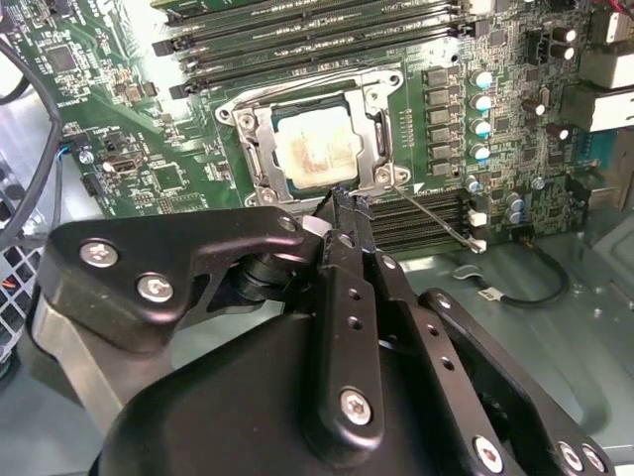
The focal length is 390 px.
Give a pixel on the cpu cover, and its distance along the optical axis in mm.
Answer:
[375,124], 214 mm

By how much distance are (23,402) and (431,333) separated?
25.4 cm

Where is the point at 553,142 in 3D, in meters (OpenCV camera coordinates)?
(0.138, -0.054, 0.226)

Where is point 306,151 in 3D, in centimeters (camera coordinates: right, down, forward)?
(-0.5, -4.7, 22.0)

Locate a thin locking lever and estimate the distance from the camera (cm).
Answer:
(434,216), 24.8 cm

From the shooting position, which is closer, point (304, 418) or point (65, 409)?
point (304, 418)

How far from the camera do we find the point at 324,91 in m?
0.21

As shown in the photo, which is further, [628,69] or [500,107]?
[500,107]

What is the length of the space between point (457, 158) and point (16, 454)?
285mm

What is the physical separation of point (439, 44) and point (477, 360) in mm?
163

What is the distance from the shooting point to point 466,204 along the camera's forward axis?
0.23 m

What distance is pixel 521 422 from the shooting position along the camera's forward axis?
87 mm

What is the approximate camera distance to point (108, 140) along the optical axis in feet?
0.73

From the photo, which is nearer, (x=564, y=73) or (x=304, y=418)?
(x=304, y=418)

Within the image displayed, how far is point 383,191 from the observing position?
0.24 m

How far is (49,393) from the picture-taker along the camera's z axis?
0.758 ft

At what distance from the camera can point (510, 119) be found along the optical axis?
0.718ft

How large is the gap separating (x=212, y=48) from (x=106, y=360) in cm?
17.6

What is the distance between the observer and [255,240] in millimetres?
98
